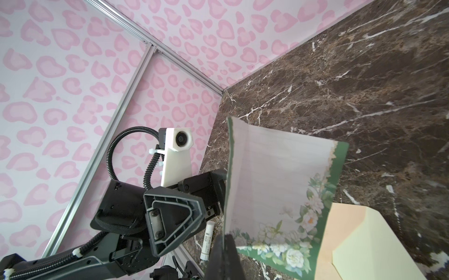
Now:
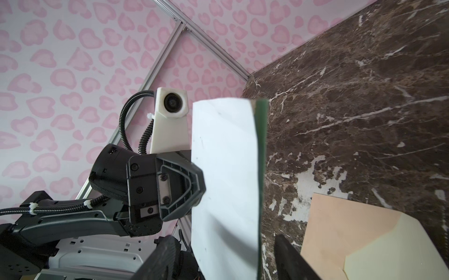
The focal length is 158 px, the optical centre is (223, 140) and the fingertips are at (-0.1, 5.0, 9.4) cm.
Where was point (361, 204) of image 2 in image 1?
[337, 204]
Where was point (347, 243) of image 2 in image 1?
[331, 239]
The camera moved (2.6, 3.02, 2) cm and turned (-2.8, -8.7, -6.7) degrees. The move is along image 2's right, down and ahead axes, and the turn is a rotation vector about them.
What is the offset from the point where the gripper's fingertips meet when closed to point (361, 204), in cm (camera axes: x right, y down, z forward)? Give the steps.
In image 1: (337, 204)
Lens distortion: small
With the camera's turn undone = (337, 204) rotated by (2.8, 8.7, 6.7) degrees = (366, 218)
Shift in y = 218 - 204 = 14 px
Pixels from centre = 218 - 140 = 78 px
Depth = (focal length * move down - pixels from centre * move ahead) / shift = (158 * 3.02 - 78 * 2) / 14 = (477.16 - 156) / 14 = 321.16 / 14 = 22.9 cm
Right of the camera: about 20.1 cm
Down from the camera: about 8.7 cm
Offset = (right, down, depth) - fingertips = (20.1, 8.7, 22.9) - (-0.1, 5.0, 9.4) = (20.2, 3.7, 13.5) cm
Between the fingers? no
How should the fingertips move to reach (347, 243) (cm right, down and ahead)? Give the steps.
In image 1: (331, 239)
Lens distortion: small
With the camera's turn undone = (331, 239) rotated by (2.8, 8.7, 6.7) degrees = (352, 254)
Shift in y = 254 - 243 = 11 px
Pixels from centre = 254 - 140 = 114 px
Depth = (focal length * move down - pixels from centre * move ahead) / shift = (158 * 3.02 - 114 * 2) / 11 = (477.16 - 228) / 11 = 249.16 / 11 = 22.7 cm
Right of the camera: about 17.9 cm
Down from the camera: about 14.0 cm
Offset = (right, down, depth) - fingertips = (17.9, 14.0, 22.7) - (-0.1, 5.0, 9.4) = (18.0, 9.0, 13.3) cm
Between the fingers? no
